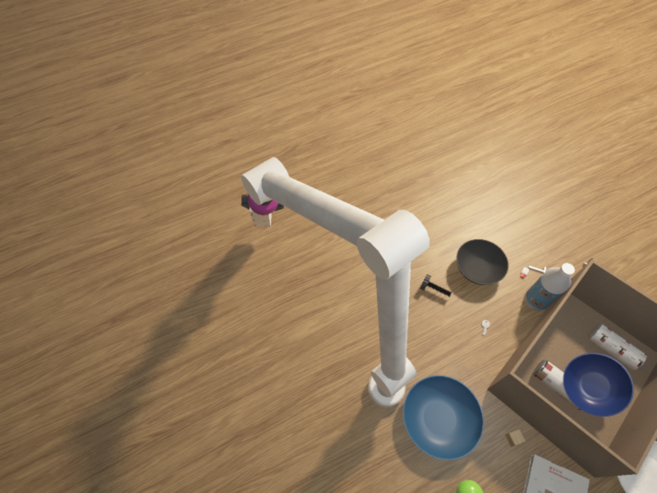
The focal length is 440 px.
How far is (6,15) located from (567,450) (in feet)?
8.71

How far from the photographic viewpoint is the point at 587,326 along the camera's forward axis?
123.8 centimetres

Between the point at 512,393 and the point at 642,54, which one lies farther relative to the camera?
the point at 642,54

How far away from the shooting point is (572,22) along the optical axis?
75.40 inches

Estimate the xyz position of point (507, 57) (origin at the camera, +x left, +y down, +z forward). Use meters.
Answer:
(-0.730, -0.770, 1.806)

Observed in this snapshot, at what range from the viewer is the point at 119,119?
1643 millimetres

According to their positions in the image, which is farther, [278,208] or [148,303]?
[148,303]

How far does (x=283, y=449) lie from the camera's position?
3.574 ft

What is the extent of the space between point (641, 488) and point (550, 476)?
0.22m

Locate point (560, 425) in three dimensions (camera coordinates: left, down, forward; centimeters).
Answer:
(-52.4, 40.3, 100.3)

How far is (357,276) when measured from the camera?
1321 mm

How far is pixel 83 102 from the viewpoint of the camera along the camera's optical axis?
5.541ft

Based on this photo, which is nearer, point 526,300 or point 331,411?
point 331,411

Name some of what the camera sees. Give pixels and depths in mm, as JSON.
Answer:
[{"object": "bottle", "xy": [549, 287], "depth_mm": 1153}, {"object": "cube", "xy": [515, 438], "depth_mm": 1072}, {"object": "bowl", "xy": [443, 417], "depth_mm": 1120}]

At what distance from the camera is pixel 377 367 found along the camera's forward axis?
100.6cm

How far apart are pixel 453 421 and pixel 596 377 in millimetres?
363

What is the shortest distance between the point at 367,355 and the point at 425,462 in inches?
11.47

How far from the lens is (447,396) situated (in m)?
1.14
